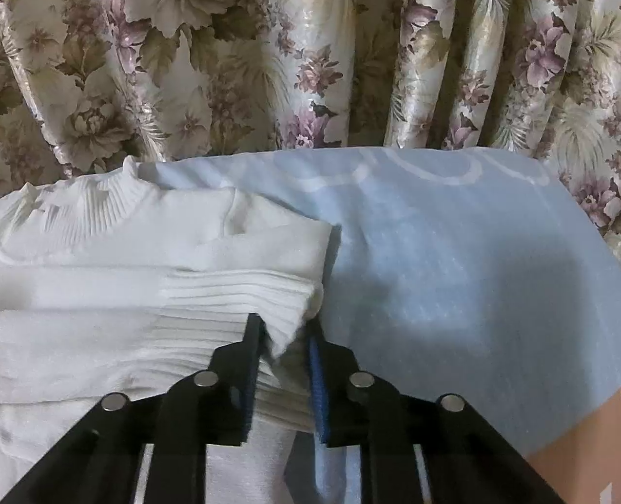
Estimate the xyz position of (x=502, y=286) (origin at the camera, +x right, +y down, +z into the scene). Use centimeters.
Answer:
(11.6, 2.0, 15.3)

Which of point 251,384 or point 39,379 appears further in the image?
point 39,379

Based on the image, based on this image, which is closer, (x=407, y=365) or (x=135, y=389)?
(x=135, y=389)

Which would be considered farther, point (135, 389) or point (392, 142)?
point (392, 142)

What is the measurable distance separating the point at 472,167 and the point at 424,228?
0.099 meters

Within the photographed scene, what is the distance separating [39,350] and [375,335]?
0.601 feet

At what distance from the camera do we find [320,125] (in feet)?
1.150

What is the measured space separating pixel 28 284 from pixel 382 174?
263mm

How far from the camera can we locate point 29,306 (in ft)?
0.417

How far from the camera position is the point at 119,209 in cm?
17.7

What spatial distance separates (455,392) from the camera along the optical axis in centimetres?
12.0

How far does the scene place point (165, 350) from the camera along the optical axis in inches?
4.70

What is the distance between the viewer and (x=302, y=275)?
5.63 inches

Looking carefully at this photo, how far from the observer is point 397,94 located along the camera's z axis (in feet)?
1.147

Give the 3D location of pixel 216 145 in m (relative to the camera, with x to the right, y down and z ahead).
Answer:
(-0.138, -0.160, 0.416)

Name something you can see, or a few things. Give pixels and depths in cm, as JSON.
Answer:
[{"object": "white sweater", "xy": [85, 288], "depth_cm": 13.8}]

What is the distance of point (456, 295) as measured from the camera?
5.91 inches

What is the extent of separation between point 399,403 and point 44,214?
27.4 cm
